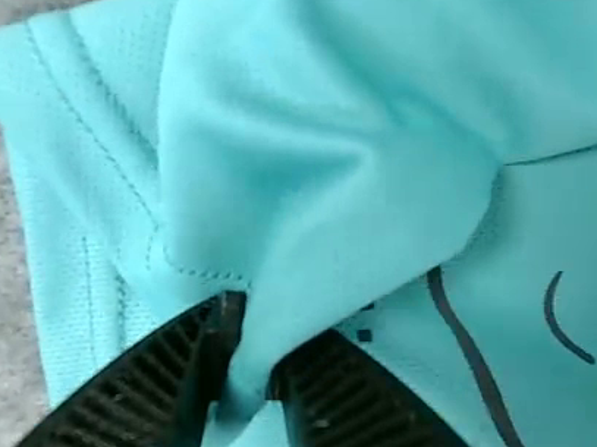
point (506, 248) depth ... 5.0 inches
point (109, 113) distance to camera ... 4.7 inches
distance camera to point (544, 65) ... 4.6 inches
